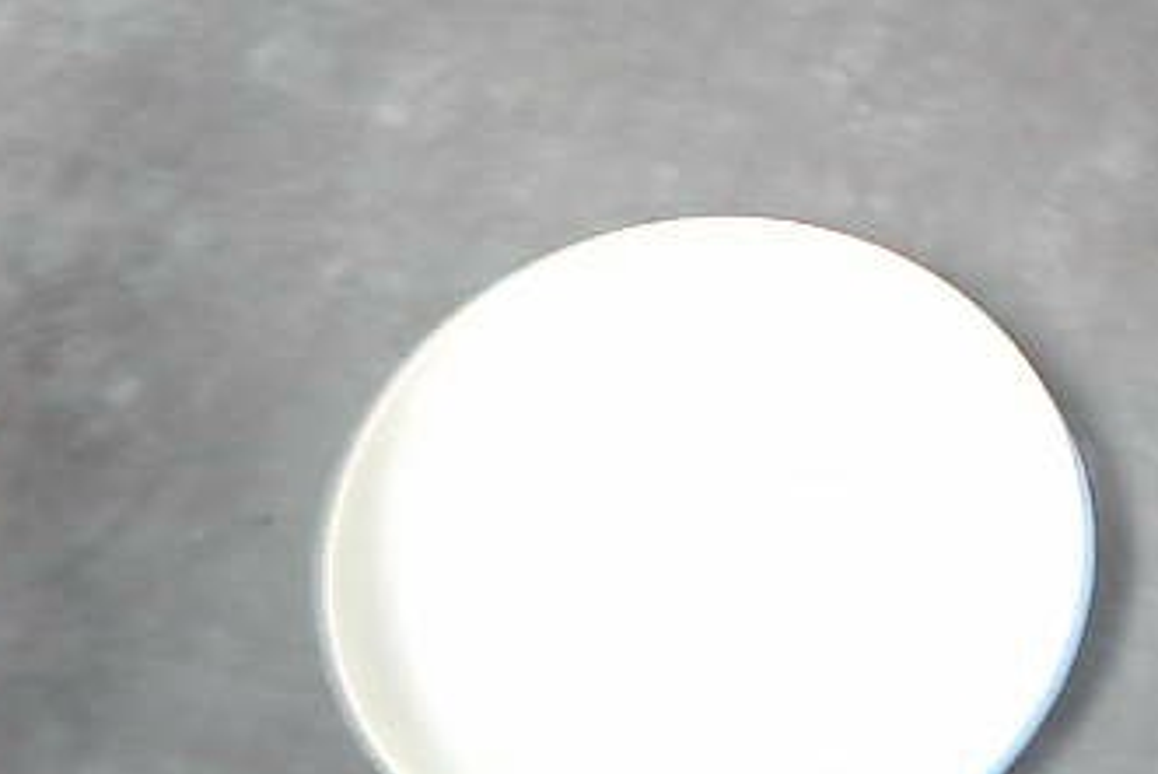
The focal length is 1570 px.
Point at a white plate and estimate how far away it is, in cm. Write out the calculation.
Position in the image: (708, 530)
Edge pixels: (360, 737), (1045, 394)
Size in the image = √((1045 - 360)² + (737 - 394)²) = 766 px
True size ≈ 20.6 cm
Depth = focal length · true size / size in the image = 1570 · 20.6 / 766 = 42.2 cm
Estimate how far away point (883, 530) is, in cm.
43.9
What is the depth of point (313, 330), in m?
0.515
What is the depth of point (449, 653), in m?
0.438
